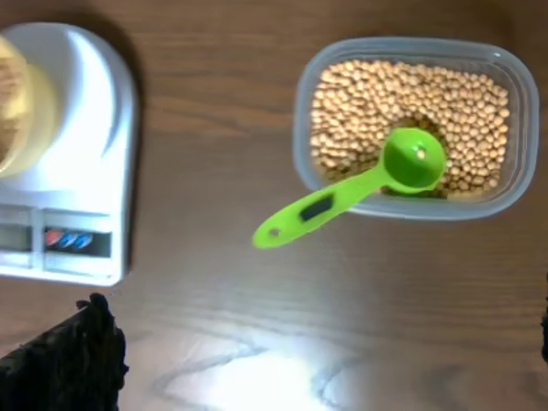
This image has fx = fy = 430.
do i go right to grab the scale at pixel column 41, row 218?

No.

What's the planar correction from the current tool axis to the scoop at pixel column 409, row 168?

It's 6.3 centimeters right and 5.0 centimeters down in the gripper's frame.

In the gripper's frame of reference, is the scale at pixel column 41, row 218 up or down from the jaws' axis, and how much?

In the tool frame, the vertical correction needed to align with the scale at pixel column 41, row 218 is 11.8 centimeters down.

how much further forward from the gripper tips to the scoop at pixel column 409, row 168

20.0 centimeters ahead.

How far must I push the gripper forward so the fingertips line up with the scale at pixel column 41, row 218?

24.4 centimeters along the approach axis.

